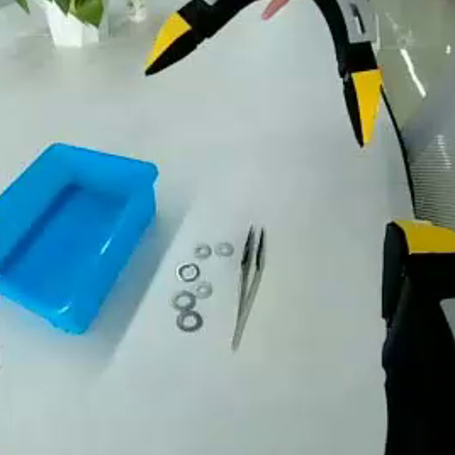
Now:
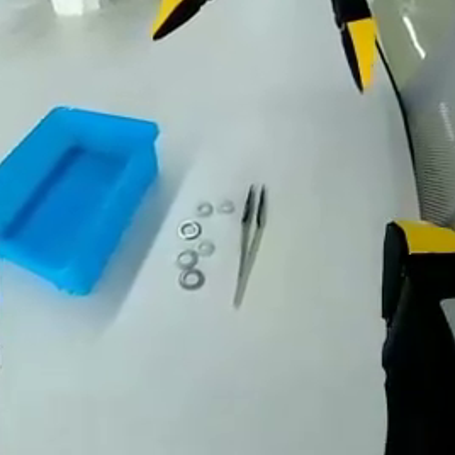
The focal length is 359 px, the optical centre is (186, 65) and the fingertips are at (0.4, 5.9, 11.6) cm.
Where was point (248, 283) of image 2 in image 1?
[246, 325]
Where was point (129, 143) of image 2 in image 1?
[128, 183]
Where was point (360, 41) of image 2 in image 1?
[364, 92]
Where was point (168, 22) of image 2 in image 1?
[164, 57]
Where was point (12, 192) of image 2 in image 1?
[8, 226]
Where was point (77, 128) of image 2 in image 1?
[74, 165]
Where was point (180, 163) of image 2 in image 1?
[178, 206]
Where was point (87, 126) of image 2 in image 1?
[85, 164]
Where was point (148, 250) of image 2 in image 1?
[145, 291]
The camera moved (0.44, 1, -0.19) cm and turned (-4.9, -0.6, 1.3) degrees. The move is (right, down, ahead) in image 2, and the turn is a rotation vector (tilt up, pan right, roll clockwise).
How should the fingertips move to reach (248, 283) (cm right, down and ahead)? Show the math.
Match in image 1: (246, 325)
Lens distortion: too large to triangulate
Depth by eye ≈ 22.5 cm
Right of the camera ≈ 4.5 cm
Down from the camera ≈ 15.9 cm
From the fingertips = (right, down, depth) − fingertips = (4.5, 15.9, 22.5) − (0.4, 5.9, 11.6) = (4.1, 10.0, 10.9) cm
Between the fingers? no
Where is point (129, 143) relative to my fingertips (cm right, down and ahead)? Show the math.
Match in image 1: (128, 183)
Lens distortion: small
With the camera's turn undone = (128, 183) rotated by (4.9, 0.6, -1.3) degrees = (135, 151)
Shift in y = 151 − 143 = 8 px, too small to triangulate
Depth by eye ≈ 33.8 cm
Right of the camera ≈ -5.5 cm
Down from the camera ≈ 7.5 cm
From the fingertips = (right, down, depth) − fingertips = (-5.5, 7.5, 33.8) − (0.4, 5.9, 11.6) = (-5.9, 1.6, 22.2) cm
Between the fingers? no
